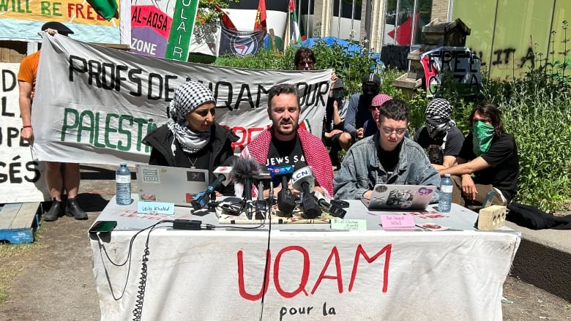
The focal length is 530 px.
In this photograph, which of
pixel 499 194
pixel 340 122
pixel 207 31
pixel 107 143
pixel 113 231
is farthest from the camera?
pixel 207 31

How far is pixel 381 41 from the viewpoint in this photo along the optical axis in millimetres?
18094

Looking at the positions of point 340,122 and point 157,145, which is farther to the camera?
point 340,122

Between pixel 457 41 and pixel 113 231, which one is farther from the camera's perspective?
pixel 457 41

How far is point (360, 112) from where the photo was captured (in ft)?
21.6

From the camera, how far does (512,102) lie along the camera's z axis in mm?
6961

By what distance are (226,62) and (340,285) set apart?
1989 cm

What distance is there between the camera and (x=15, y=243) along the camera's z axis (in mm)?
5070

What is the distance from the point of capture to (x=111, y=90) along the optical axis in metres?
5.91

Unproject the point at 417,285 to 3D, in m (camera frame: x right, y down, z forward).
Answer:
(0.77, 0.73, 3.07)

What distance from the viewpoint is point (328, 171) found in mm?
3873

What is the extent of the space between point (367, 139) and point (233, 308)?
65.6 inches

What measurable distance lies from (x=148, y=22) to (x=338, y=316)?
6576mm

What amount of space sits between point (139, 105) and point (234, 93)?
1.13m

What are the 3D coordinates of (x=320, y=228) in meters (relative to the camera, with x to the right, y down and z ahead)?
(0.20, 0.39, 3.00)

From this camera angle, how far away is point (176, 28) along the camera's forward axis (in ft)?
22.3

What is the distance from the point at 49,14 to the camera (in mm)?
7836

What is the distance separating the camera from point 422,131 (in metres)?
5.76

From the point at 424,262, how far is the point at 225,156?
5.33 ft

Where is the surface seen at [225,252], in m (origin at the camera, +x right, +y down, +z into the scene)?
(-0.32, 0.50, 2.86)

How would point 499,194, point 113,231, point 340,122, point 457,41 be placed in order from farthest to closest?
point 457,41
point 340,122
point 499,194
point 113,231

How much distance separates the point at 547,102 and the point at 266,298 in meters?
5.28
